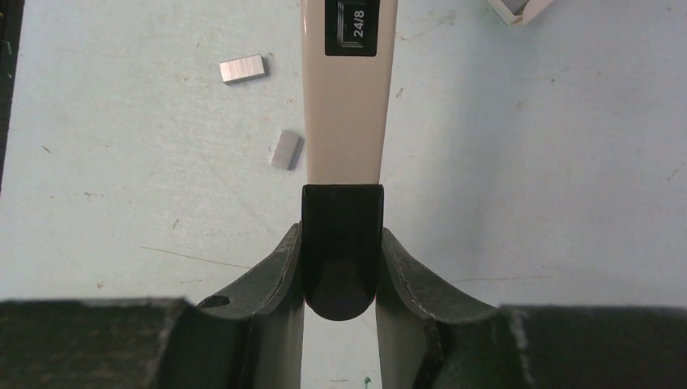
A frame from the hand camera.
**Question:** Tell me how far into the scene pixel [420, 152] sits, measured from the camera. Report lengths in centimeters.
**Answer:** 22.0 cm.

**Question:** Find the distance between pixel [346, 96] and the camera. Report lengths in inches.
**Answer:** 4.1 in.

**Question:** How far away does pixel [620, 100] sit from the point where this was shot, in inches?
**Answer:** 8.7 in.

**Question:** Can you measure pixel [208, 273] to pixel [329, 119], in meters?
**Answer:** 0.159 m.

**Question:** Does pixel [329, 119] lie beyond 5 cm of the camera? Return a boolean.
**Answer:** True

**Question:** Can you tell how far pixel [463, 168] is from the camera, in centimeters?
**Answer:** 22.0 cm.

